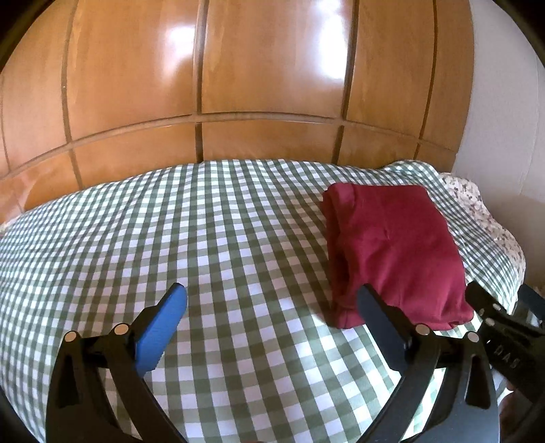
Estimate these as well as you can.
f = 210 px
Input: At what distance from the camera does the spot at 343,369 appear (mm)?
Output: 161
Input: Distance of the spot at 382,171 relative to the folded red garment @ 395,252 (mm)?
Output: 466
Input: How far back from the lens is the green checked bedspread @ 204,239 (mm)?
Output: 295
Input: Looking at this photo, what's the depth of the folded red garment @ 395,252 (mm)?
Output: 201
Input: Compute the norm of the vector from the spot at 400,292 to the green checked bedspread @ 204,239. Give it in mm.
Output: 260
Input: Estimate the camera's range to the spot at 260,184. Give it in mm.
Output: 428
Input: Could you figure out which of the spot at 372,388 and the spot at 449,183 is farther away?
Output: spot at 449,183
